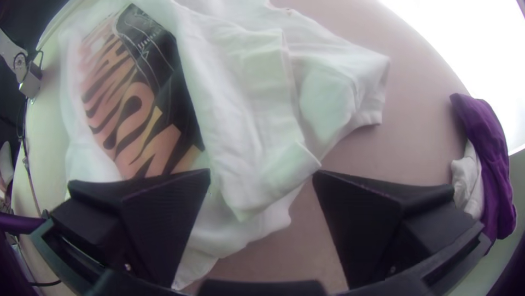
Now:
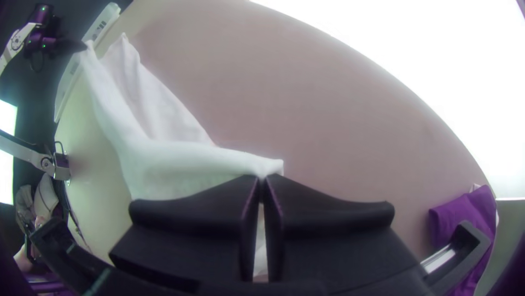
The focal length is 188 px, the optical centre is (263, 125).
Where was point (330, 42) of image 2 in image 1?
out of view
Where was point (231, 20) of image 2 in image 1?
out of view
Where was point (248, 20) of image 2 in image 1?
out of view
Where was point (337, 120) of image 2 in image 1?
[370, 19]
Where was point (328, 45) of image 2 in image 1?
out of view
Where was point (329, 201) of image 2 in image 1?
on the gripper
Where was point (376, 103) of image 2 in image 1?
[391, 21]
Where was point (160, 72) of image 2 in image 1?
out of view
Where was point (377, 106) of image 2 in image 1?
[392, 22]
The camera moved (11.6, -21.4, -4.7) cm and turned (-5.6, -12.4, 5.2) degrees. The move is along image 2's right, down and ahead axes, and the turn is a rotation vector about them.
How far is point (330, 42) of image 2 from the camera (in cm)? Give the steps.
Same point in image 1: out of view, so can't triangulate
Depth by eye: about 25.8 cm
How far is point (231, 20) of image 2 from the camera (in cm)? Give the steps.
Same point in image 1: out of view, so can't triangulate
Depth by eye: about 30.5 cm
